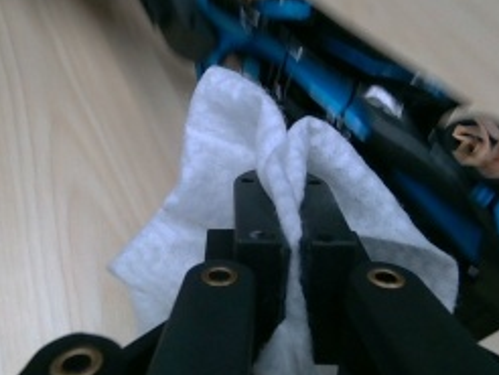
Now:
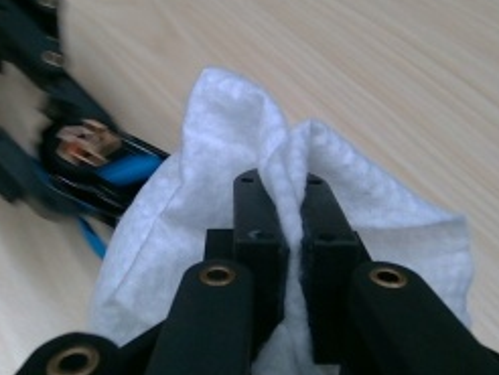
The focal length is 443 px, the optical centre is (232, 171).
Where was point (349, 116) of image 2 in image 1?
[455, 31]
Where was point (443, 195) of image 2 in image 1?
out of view
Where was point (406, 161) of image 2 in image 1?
out of view
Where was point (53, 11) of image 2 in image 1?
moved
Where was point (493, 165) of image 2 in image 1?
out of view
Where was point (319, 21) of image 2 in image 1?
out of view
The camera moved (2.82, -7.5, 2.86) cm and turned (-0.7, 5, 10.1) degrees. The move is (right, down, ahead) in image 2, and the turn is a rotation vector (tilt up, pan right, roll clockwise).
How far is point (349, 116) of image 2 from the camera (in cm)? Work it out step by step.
Match in image 1: (455, 31)
Lens distortion: small
Corrected for the turn = (455, 31) rotated by (0.7, -5, -10.1) degrees = (382, -2)
Disparity in y = -2 - 116 = -118 px
Pixels from centre = -2 - 171 = -173 px
Depth = (focal length · move down - pixels from centre · move ahead) / disparity = (443 · (-7.5) - (-173) · 2.86) / (-118) = (-3322.5 - (-494.78)) / (-118) = -2827.72 / (-118) = 24.0 cm
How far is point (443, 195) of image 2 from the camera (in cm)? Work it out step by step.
Match in image 1: out of view, so can't triangulate
Depth ≈ 20.5 cm
